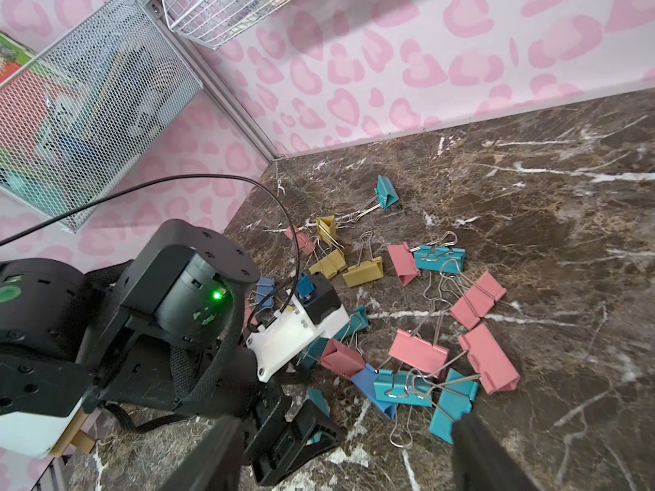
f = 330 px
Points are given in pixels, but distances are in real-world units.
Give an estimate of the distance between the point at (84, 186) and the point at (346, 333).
Roughly 48.3 centimeters.
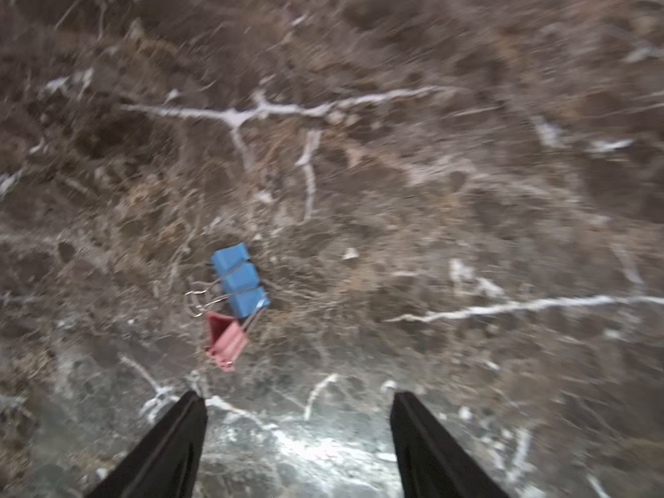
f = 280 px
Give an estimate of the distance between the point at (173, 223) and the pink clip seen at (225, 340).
Roughly 10.6 centimeters.
